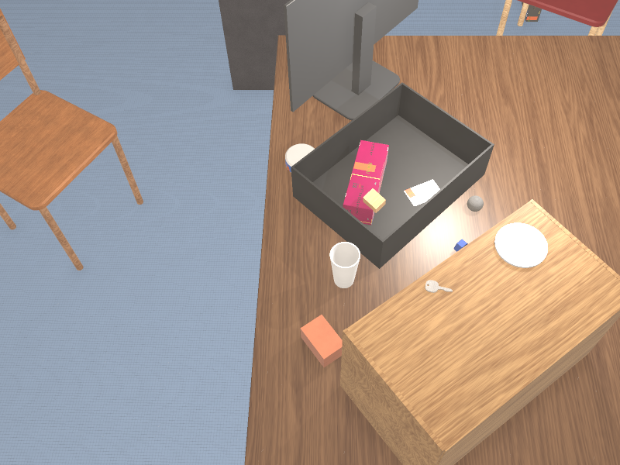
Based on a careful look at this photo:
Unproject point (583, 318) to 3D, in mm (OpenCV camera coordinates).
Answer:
(490, 154, 1188)

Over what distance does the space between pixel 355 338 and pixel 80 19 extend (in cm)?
297.7

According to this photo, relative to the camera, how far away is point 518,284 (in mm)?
1227

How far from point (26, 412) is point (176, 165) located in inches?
46.85

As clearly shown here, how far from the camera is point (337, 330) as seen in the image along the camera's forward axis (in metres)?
1.490

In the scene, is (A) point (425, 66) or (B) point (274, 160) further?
(A) point (425, 66)

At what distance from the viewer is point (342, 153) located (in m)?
1.730

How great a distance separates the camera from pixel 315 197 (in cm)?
159.2

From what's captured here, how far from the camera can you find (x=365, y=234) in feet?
4.968

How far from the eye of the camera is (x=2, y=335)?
252.9cm

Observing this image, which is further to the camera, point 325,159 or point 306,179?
point 325,159

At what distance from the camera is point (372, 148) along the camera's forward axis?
66.33 inches

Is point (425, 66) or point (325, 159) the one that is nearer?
point (325, 159)

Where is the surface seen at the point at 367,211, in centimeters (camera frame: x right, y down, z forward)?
(13.9, -5.1, 159.0)

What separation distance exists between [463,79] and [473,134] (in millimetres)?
329

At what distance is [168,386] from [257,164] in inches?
41.67

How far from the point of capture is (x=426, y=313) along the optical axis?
120.0 cm
